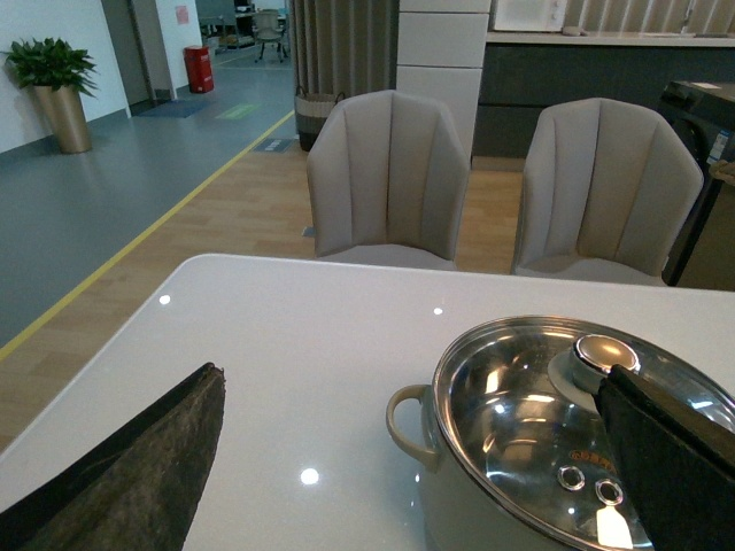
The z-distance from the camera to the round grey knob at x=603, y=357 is 0.325 m.
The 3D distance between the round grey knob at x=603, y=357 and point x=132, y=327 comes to 0.631 m.
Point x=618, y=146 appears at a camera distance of 1.342 m.
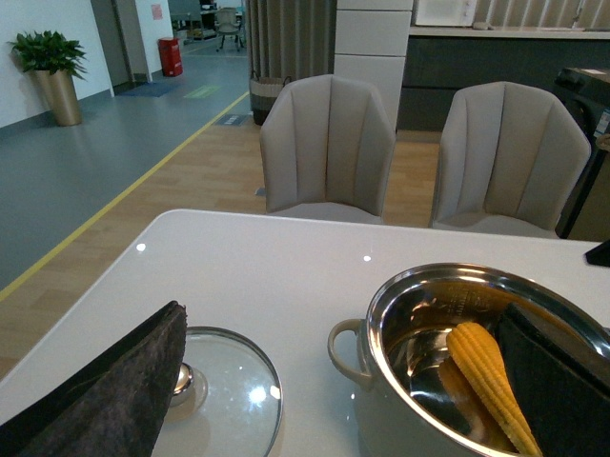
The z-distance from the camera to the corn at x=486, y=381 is 0.392 m.
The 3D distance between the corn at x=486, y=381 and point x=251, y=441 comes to 0.260 m.
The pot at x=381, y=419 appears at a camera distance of 0.338 m.
